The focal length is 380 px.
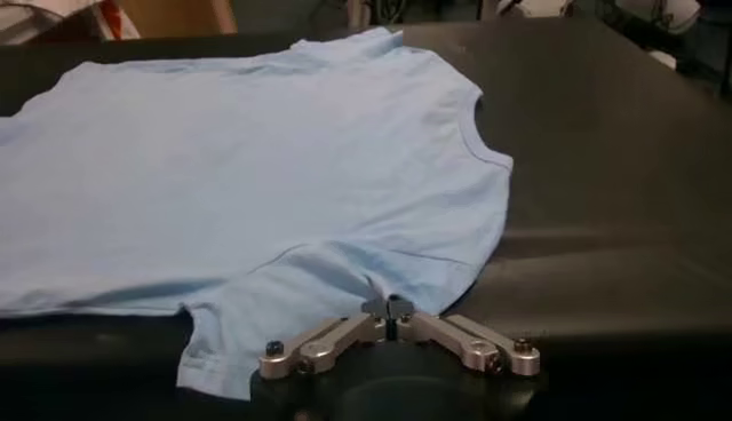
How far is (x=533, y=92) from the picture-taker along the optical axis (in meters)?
0.46

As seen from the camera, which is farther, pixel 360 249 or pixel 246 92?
pixel 246 92

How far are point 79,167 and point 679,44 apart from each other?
265.8cm

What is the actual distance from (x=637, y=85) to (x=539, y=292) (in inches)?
14.23

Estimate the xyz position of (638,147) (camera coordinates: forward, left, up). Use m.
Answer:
(0.369, -0.268, 0.069)

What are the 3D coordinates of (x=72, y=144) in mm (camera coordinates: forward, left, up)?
(415, 330, 80)

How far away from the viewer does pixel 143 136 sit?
41.9cm

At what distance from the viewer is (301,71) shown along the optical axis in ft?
1.71

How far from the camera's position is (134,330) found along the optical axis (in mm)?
244

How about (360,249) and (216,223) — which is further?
(216,223)

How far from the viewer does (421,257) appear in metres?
0.27

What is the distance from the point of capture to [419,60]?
52.6cm

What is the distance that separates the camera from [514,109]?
42.9 cm

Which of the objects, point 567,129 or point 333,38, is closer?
point 567,129

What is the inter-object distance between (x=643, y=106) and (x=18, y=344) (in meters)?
0.60

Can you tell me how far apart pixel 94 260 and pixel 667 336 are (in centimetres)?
40.4

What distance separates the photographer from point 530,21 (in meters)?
0.62
